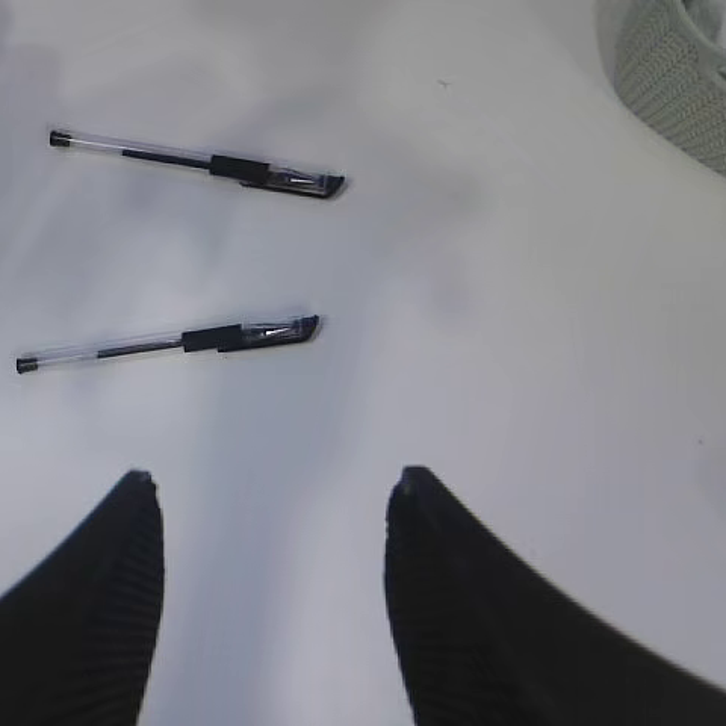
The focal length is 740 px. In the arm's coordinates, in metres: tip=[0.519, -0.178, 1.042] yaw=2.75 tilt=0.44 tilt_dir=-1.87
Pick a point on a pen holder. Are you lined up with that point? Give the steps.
Pen holder: pixel (684, 83)
Spot straight below the gripper: (284, 391)
Offset right in the image ≈ 0.171 m
Offset up in the image ≈ 0.133 m
Image right, in the arm's axes = (cos(yaw), sin(yaw)) = (cos(2.75), sin(2.75)) = (-0.924, 0.382)
Image up, in the arm's axes = (-sin(yaw), cos(yaw)) = (-0.382, -0.924)
Move = offset right × image right + offset up × image up = 0.171 × (-0.924, 0.382) + 0.133 × (-0.382, -0.924) = (-0.209, -0.058) m
New position = tip + move = (0.519, -0.178) + (-0.209, -0.058) = (0.310, -0.236) m
Length of the move = √((-0.209)² + (-0.058)²) = 0.217 m
Lined up (within 0.02 m)? 0.217 ≥ 0.02, so no
